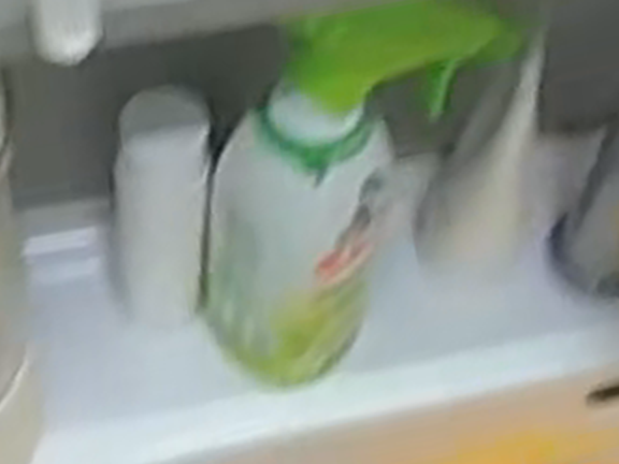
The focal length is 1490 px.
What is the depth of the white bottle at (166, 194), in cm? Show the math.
Endpoints: (161, 86), (161, 329)
Real size ≈ 10.6 cm
Apparent size = 329 - 86 = 243 px
Distance = focal length * real size / apparent size = 1490 * 10.6 / 243 = 65.0 cm
